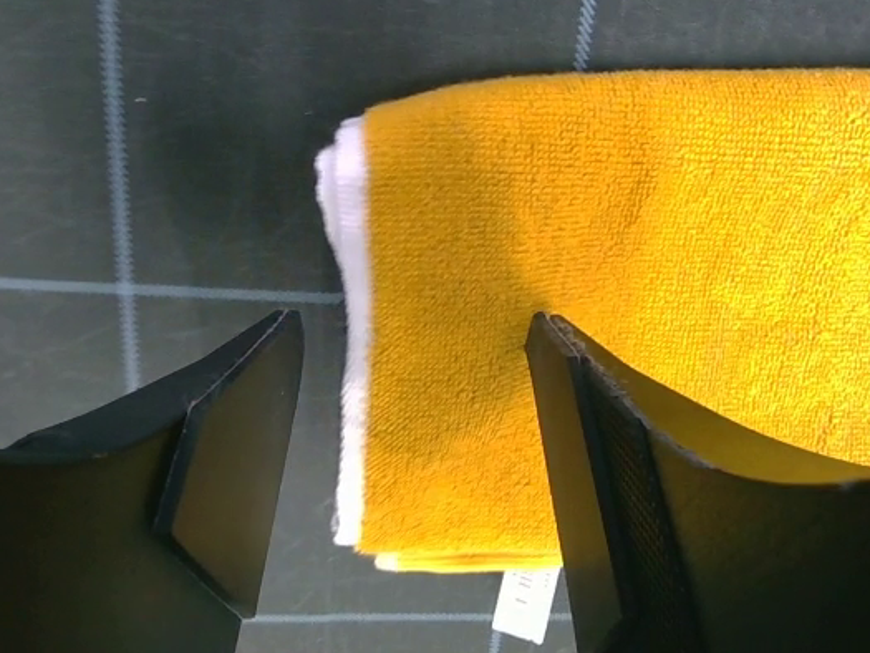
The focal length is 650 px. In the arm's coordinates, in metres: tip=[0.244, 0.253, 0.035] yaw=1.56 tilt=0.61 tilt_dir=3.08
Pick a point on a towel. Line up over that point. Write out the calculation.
Towel: at (743, 231)
Where the gripper would land: (414, 334)
Offset right in the image ≈ 0.078 m
Offset up in the image ≈ 0.023 m
Image right, in the arm's axes = (cos(yaw), sin(yaw)) = (cos(1.56), sin(1.56)) = (0.011, 1.000)
Image up, in the arm's axes = (-sin(yaw), cos(yaw)) = (-1.000, 0.011)
Move = offset right × image right + offset up × image up = 0.078 × (0.011, 1.000) + 0.023 × (-1.000, 0.011) = (-0.022, 0.078) m
New position = tip + move = (0.244, 0.253) + (-0.022, 0.078) = (0.222, 0.331) m
Length of the move = √((-0.022)² + 0.078²) = 0.081 m
Lined up to begin with (within 0.02 m)? 0.081 ≥ 0.02, so no
